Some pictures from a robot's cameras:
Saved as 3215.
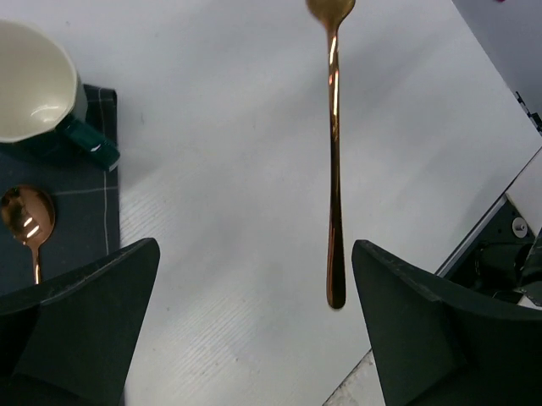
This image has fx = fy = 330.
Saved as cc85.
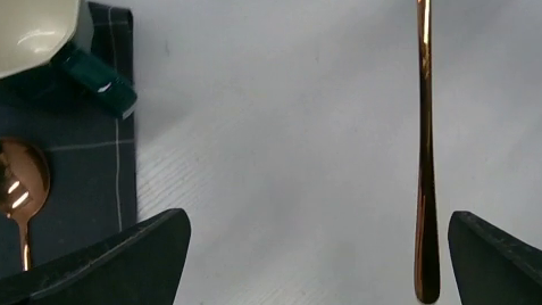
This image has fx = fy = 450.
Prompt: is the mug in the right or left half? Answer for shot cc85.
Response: Left

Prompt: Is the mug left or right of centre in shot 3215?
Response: Left

